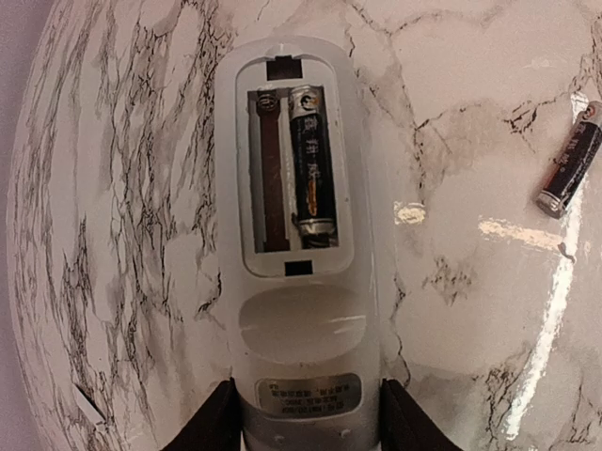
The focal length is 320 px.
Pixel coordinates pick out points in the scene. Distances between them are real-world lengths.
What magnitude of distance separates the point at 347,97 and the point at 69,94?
0.944ft

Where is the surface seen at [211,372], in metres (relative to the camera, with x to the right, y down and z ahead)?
(-0.048, 0.070, 0.144)

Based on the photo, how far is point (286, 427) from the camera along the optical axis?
0.248ft

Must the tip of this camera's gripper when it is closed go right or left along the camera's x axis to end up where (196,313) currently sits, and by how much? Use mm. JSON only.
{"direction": "left", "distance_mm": 55}

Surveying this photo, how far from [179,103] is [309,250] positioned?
0.12 meters

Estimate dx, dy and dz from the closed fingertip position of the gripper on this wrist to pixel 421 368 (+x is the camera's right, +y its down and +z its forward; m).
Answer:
(0.040, -0.004, 0.009)

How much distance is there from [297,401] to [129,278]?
14.3 cm

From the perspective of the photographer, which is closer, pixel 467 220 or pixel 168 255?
pixel 467 220

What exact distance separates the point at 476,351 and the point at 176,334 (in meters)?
0.14

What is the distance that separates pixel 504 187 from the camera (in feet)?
0.29

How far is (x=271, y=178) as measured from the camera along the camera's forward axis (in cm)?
8.3

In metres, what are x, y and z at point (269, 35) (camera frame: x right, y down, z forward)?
(-0.017, -0.090, 0.126)

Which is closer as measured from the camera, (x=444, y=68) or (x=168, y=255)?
(x=444, y=68)

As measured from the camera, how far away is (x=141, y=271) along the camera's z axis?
0.542 feet

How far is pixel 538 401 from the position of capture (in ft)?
0.27

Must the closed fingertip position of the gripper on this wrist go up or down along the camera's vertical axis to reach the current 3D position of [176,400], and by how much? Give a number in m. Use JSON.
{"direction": "down", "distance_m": 0.046}

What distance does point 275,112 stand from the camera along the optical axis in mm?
84

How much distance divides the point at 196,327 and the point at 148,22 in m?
0.20

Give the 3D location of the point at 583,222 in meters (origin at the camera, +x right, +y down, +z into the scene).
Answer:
(0.091, -0.003, 0.077)

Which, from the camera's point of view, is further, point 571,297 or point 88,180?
point 88,180

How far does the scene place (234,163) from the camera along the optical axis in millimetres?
82

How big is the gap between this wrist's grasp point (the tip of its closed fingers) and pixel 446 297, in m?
0.06

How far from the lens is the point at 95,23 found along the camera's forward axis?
21.0 cm

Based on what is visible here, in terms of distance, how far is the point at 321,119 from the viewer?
0.08 meters

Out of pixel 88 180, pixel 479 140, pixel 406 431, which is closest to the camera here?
pixel 406 431

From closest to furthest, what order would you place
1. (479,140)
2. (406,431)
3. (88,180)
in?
(406,431), (479,140), (88,180)

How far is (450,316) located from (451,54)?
92 mm
